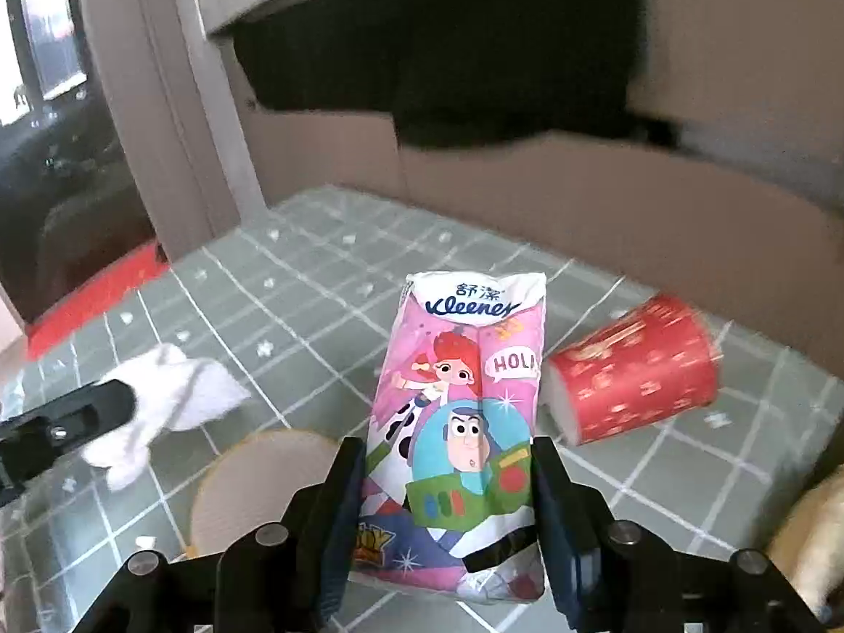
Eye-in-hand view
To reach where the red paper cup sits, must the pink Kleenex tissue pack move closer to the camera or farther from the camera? farther
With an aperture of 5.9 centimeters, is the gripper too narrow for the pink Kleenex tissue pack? No
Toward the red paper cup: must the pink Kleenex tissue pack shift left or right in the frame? right
